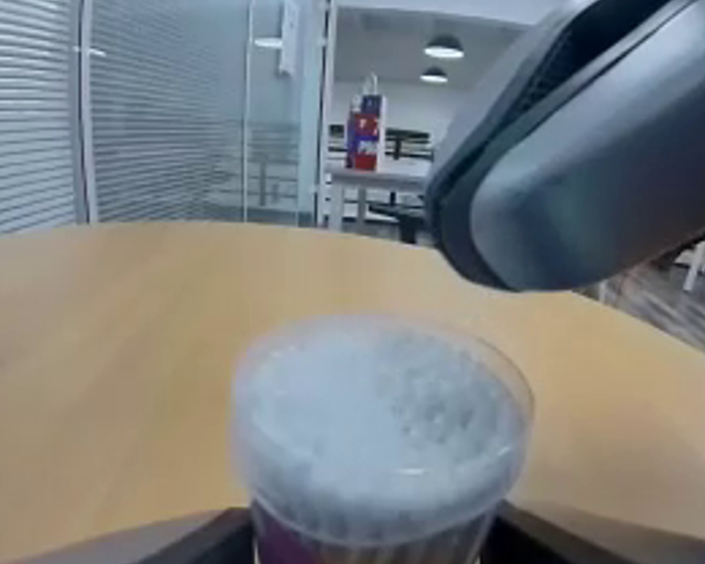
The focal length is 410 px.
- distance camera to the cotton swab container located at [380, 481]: 5.9 cm.
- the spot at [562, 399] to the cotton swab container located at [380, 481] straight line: 18.3 cm.
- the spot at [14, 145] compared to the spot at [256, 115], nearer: The spot at [14, 145].
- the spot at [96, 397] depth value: 17.7 cm.
